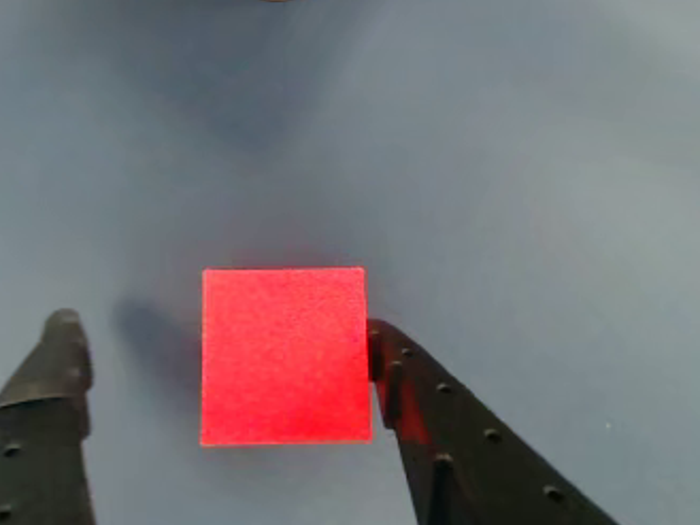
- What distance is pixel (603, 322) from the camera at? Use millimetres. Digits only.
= 166
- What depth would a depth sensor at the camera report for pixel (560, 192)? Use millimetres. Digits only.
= 165
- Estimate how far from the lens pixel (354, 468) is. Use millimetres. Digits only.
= 147
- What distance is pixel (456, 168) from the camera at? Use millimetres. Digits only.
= 159
